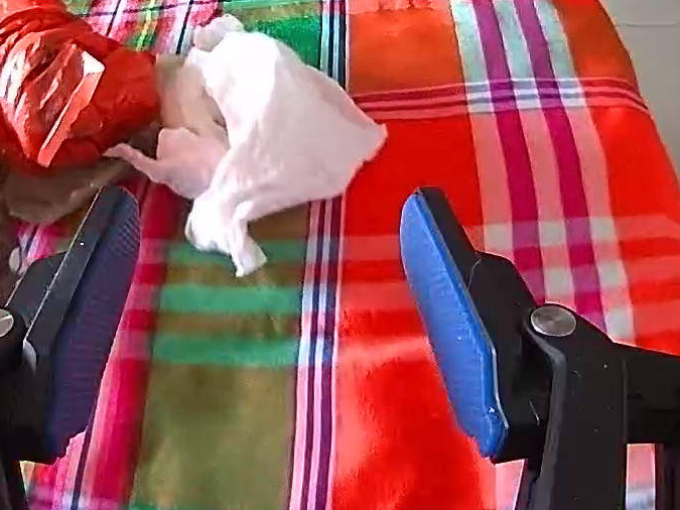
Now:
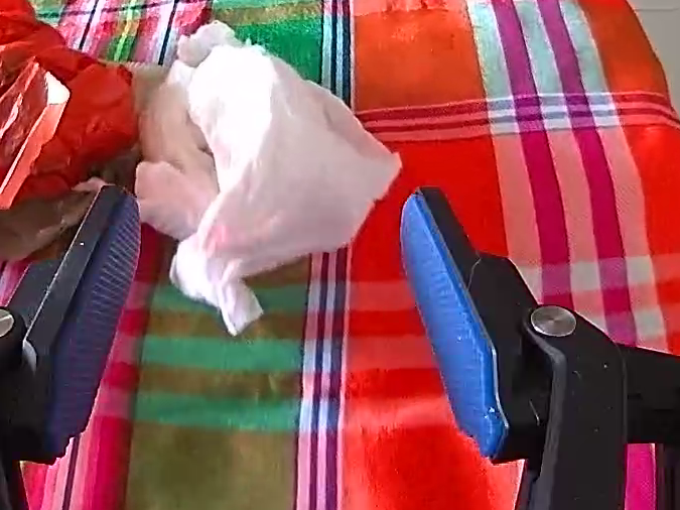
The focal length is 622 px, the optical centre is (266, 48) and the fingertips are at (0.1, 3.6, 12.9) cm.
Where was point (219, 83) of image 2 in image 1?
[230, 62]
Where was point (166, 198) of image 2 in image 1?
[183, 160]
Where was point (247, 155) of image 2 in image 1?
[254, 117]
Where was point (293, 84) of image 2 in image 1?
[295, 65]
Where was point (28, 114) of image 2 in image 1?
[67, 86]
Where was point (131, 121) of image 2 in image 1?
[153, 96]
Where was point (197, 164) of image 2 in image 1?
[211, 132]
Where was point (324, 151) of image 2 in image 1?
[321, 121]
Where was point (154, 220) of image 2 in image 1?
[172, 180]
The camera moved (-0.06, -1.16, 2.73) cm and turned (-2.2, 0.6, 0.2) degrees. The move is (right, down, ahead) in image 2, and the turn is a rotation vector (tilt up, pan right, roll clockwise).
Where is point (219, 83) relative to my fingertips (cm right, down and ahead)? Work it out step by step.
Match in image 1: (230, 62)
Lens distortion: small
Without the rotation = (230, 62) rotated by (2.2, -0.6, -0.2) degrees = (223, 38)
Disparity in y = 38 − 83 = -45 px
Pixels from centre = 38 − 48 = -10 px
Depth = (focal length × move down − pixels from centre × move ahead) ÷ disparity = (622 × (-1.16) − (-10) × 2.73) ÷ (-45) = (-721.52 − (-27.3)) ÷ (-45) = -694.22 ÷ (-45) = 15.4 cm
Right of the camera = (x − centre x) × depth ÷ focal length = (219 − 266) × 15.4 ÷ 622 = -1.2 cm
Down from the camera = (y − centre y) × depth ÷ focal length = (83 − 48) × 15.4 ÷ 622 = 0.9 cm
From the fingertips = (right, down, depth) − fingertips = (-1.2, 0.9, 15.4) − (0.1, 3.6, 12.9) = (-1.3, -2.7, 2.5) cm
Between the fingers? no
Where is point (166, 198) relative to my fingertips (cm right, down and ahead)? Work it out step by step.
Match in image 1: (183, 160)
Lens distortion: small
Without the rotation = (183, 160) rotated by (2.2, -0.6, -0.2) degrees = (177, 136)
Disparity in y = 136 − 198 = -62 px
Pixels from centre = 136 − 48 = 88 px
Depth = (focal length × move down − pixels from centre × move ahead) ÷ disparity = (622 × (-1.16) − 88 × 2.73) ÷ (-62) = (-721.52 − 240.24) ÷ (-62) = -961.76 ÷ (-62) = 15.5 cm
Right of the camera = (x − centre x) × depth ÷ focal length = (166 − 266) × 15.5 ÷ 622 = -2.5 cm
Down from the camera = (y − centre y) × depth ÷ focal length = (198 − 48) × 15.5 ÷ 622 = 3.7 cm
From the fingertips = (right, down, depth) − fingertips = (-2.5, 3.7, 15.5) − (0.1, 3.6, 12.9) = (-2.6, 0.1, 2.6) cm
Between the fingers? no
